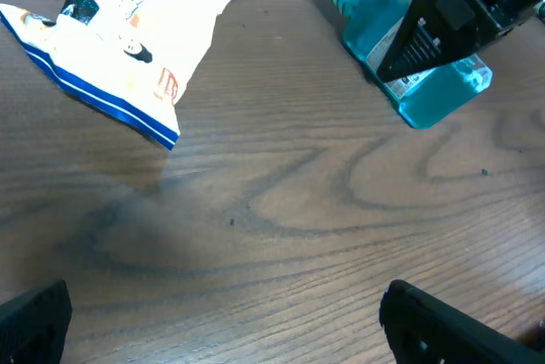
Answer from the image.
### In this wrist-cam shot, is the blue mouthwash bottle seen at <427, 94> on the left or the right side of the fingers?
right

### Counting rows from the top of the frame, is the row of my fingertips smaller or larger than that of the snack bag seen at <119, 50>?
larger

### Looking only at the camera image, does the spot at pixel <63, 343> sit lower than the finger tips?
yes

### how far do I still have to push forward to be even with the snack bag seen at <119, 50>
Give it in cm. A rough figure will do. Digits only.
13

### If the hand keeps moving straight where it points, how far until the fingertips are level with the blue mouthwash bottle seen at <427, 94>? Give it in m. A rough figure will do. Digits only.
0.25

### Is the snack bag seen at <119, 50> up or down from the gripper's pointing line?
up

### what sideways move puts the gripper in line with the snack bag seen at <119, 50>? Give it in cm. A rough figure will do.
left 6

